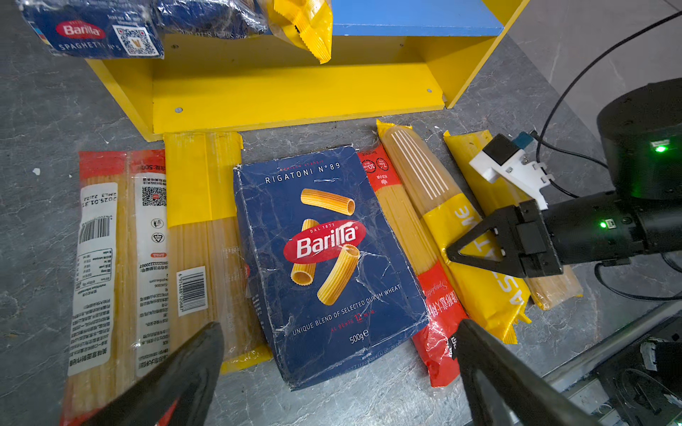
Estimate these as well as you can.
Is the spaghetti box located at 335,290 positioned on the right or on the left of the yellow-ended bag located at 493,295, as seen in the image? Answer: left
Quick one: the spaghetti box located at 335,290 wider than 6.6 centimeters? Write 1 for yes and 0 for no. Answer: 1
